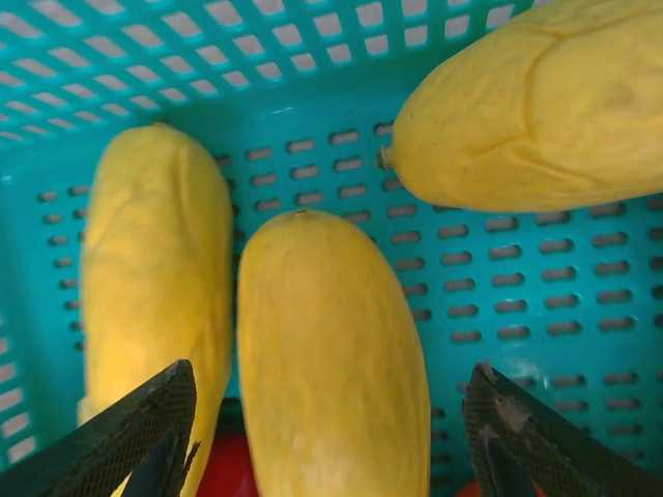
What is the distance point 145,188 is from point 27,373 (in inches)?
4.45

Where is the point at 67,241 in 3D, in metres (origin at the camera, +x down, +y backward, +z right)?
(-0.002, -0.163, -0.105)

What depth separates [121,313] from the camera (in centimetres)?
11.1

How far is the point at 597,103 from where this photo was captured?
79mm

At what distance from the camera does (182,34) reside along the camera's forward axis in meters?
0.10

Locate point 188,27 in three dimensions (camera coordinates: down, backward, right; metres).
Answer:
(-0.051, -0.094, -0.033)

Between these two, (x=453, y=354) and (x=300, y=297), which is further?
(x=453, y=354)

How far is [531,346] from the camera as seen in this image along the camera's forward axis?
13.5 centimetres

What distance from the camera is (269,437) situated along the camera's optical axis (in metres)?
0.10

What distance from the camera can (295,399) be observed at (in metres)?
0.10

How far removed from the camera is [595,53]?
8.0 cm

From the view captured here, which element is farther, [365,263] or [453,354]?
[453,354]

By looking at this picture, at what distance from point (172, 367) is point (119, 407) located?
0.054 feet

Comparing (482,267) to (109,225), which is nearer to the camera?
(109,225)

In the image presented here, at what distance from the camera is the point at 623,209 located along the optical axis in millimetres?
123

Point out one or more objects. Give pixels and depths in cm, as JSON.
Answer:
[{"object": "teal basket", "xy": [497, 269], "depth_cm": 13.3}]

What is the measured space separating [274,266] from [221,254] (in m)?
0.03
